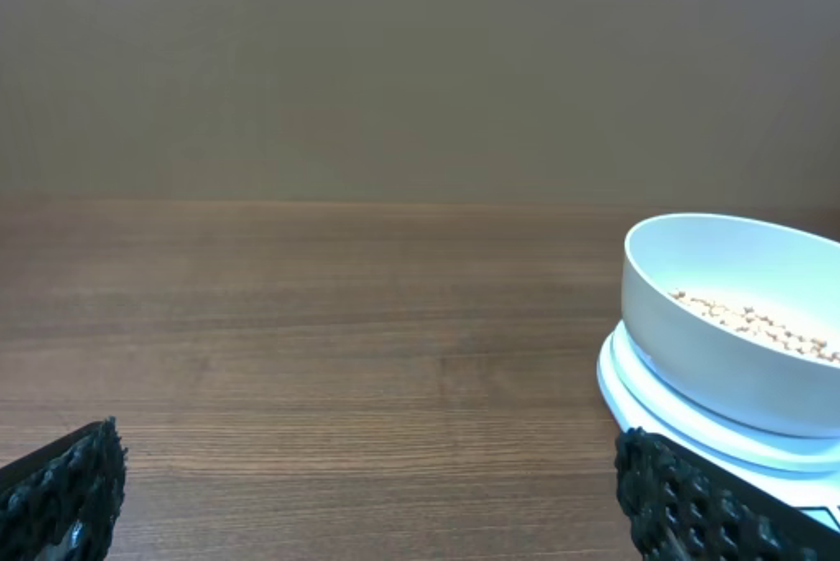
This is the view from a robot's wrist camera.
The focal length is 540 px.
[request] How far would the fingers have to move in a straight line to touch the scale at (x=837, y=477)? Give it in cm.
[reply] 31.1 centimeters.
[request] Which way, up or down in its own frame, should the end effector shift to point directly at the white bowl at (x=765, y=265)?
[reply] Down.
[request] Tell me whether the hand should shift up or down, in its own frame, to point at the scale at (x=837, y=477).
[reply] Down.
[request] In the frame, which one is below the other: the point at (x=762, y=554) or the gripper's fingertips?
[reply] The point at (x=762, y=554).
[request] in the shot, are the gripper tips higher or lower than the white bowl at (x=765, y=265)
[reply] Lower.
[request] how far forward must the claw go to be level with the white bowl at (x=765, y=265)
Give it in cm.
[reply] 25.9 centimeters.
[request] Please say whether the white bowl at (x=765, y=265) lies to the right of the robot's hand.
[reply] Yes.
